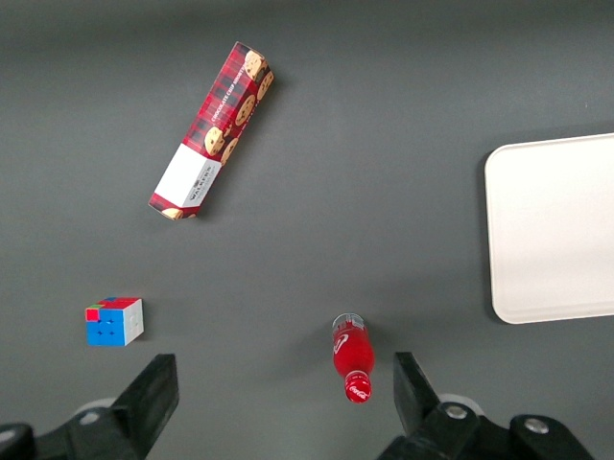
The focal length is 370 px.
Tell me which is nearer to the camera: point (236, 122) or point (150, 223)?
point (236, 122)

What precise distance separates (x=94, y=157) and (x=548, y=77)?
669mm

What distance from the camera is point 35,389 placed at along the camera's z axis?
1.955 feet

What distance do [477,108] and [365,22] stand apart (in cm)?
20.2

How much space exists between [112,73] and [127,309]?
345 mm

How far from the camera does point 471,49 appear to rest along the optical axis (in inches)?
20.58

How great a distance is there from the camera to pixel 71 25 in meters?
0.53

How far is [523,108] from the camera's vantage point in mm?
529

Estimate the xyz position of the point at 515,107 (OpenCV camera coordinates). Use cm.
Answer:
(29.4, -18.2, 52.9)

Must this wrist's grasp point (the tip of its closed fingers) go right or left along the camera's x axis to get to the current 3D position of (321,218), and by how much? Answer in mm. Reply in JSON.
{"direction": "right", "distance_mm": 30}

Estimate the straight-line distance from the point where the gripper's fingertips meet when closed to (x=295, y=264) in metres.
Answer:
0.40

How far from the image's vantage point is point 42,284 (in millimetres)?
577

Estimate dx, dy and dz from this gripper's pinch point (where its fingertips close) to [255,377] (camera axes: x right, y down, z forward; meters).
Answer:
(-0.073, 0.171, 0.419)

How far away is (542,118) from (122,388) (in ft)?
2.49

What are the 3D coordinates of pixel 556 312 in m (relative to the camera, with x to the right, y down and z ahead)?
(0.372, 0.117, 0.556)

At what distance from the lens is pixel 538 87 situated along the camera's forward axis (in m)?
0.53

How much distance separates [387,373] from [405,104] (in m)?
0.41

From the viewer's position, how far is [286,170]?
1.797 ft

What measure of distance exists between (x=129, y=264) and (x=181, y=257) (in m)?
0.08

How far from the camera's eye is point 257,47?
530 millimetres

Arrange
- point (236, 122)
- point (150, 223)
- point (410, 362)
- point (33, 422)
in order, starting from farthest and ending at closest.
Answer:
point (33, 422) > point (150, 223) > point (236, 122) > point (410, 362)

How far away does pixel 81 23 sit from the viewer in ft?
1.75

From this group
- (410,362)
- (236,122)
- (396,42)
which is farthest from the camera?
(396,42)

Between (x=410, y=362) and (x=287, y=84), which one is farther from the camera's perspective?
(x=287, y=84)

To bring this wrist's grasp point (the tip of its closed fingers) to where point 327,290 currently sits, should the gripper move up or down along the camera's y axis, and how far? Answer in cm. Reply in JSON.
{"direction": "down", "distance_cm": 3.2}

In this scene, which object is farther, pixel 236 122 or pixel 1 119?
pixel 1 119

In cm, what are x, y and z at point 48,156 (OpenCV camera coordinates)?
(-39.3, -11.8, 55.5)
